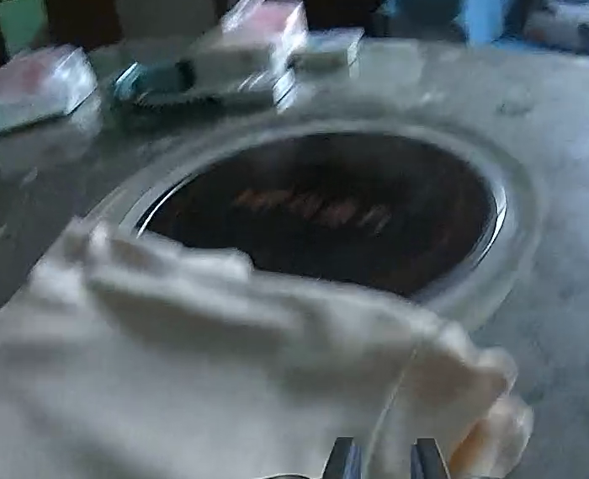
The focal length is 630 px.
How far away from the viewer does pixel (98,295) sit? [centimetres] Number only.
29.5

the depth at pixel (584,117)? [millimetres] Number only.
453

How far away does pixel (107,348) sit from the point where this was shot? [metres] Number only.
0.268

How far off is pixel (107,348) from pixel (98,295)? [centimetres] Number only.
3.6

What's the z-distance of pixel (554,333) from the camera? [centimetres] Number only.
26.6

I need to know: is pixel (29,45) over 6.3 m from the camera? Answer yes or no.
no

